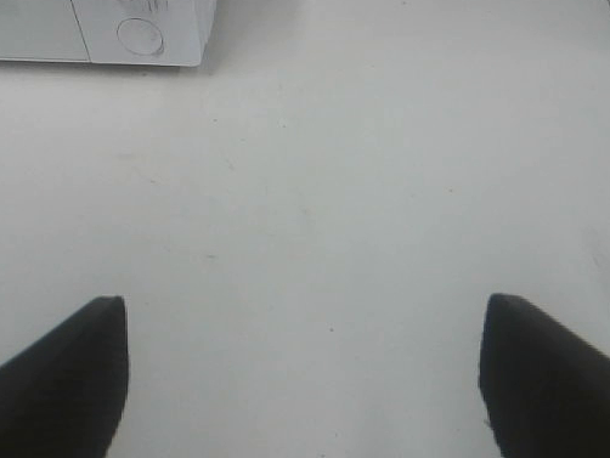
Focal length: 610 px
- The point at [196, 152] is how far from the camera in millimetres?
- The camera is separated from the point at [196, 152] by 477 mm.
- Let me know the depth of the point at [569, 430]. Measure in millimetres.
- From the look of it, the point at [569, 430] is 91 mm from the camera.
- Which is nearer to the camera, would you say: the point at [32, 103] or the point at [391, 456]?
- Of the point at [32, 103] and the point at [391, 456], the one in front from the camera's view is the point at [391, 456].
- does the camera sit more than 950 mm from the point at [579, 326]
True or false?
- false
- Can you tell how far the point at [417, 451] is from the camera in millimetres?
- From the look of it, the point at [417, 451] is 353 mm from the camera.
